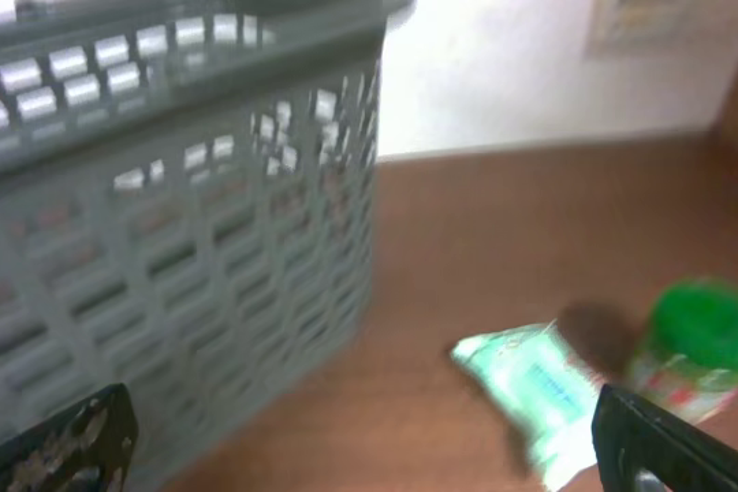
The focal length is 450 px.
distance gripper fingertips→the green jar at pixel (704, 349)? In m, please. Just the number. 0.289
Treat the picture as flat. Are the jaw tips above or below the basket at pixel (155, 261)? below
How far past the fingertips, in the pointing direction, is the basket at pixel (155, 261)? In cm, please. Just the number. 12.0
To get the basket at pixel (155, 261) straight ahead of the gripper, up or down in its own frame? down
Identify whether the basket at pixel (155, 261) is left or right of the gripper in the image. left
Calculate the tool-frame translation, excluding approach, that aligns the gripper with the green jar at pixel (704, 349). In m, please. 0.216 right; 0.108 down
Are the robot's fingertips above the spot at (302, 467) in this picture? yes
